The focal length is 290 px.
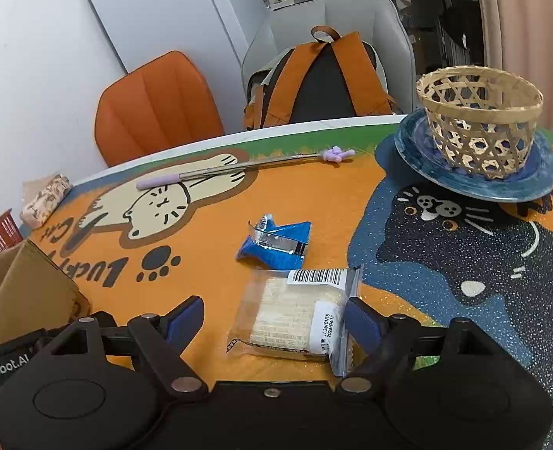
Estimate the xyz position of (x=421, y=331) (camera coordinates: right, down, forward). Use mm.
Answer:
(49, 35, 84)

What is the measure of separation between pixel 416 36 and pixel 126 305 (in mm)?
2849

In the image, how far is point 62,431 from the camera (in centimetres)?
3.1

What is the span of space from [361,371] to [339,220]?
7.06 inches

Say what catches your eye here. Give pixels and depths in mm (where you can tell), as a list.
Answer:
- wicker basket (481,123): 153 mm
- small blue packet (276,243): 203 mm
- mat (342,197): 253 mm
- blue plate (535,181)
- lilac-handled stick (241,166): 336 mm

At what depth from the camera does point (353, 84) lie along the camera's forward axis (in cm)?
51.7

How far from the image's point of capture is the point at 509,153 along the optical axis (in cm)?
16.1

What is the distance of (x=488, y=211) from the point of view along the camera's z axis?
18.8cm

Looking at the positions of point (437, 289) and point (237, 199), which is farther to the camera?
point (237, 199)

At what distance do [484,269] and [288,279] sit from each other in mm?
136

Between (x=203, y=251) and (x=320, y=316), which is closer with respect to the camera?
(x=320, y=316)

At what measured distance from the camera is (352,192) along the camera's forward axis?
254 millimetres

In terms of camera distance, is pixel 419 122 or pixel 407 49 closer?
pixel 419 122

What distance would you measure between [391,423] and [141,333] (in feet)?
0.24

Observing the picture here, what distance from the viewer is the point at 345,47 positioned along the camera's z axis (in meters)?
0.53

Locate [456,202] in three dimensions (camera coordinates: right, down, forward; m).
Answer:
(0.149, -0.019, 0.205)

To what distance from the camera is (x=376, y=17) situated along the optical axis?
0.51 metres

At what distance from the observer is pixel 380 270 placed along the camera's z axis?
0.19m
